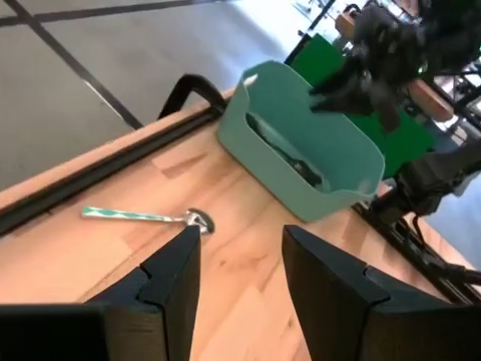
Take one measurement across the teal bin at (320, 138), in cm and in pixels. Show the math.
Actual span ≈ 24.9 cm
Edge pixels: (237, 87), (357, 201)
Span in pixels = √((357 − 237)² + (201 − 87)²) = 166 px
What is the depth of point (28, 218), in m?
0.338
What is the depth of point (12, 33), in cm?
166.3
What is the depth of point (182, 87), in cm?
59.5
